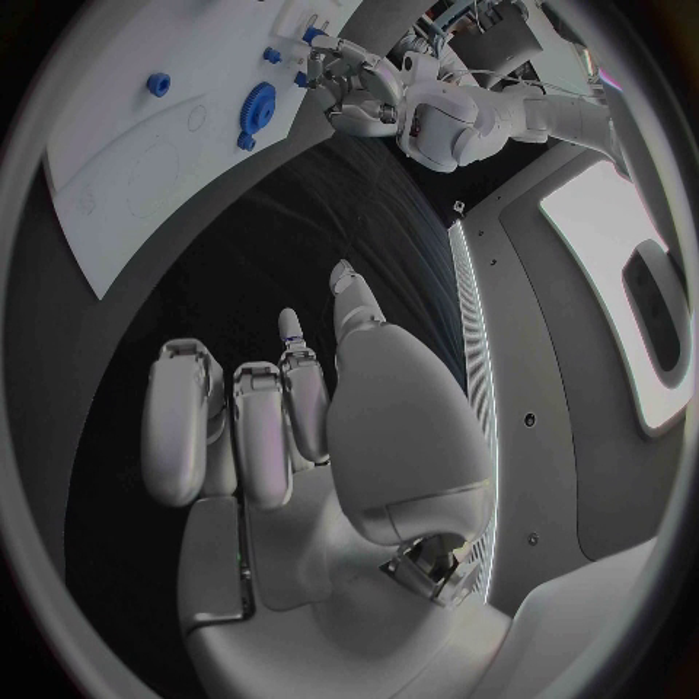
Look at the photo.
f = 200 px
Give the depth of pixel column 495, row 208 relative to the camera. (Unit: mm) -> 1775 mm
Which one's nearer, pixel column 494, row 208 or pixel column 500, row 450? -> Pixel column 500, row 450
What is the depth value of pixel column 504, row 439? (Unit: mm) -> 882 mm
